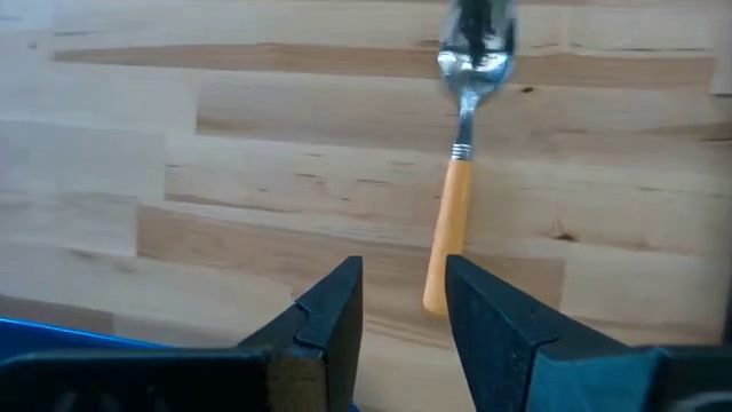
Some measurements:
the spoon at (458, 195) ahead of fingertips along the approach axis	12 centimetres
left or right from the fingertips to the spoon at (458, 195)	Right
